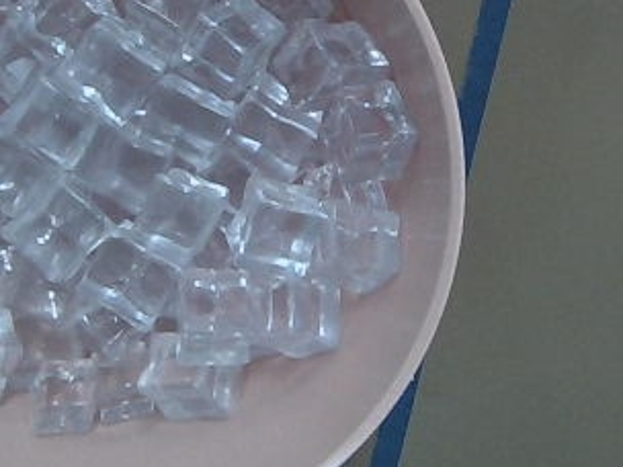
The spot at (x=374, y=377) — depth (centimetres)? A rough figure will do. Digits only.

27

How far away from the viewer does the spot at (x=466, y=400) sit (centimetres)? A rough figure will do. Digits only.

35

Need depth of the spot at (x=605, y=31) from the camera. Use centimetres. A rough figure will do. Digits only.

33

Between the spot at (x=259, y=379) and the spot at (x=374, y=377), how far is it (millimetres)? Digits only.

54

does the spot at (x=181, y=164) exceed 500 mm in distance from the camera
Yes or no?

no

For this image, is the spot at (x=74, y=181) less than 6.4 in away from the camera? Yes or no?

no

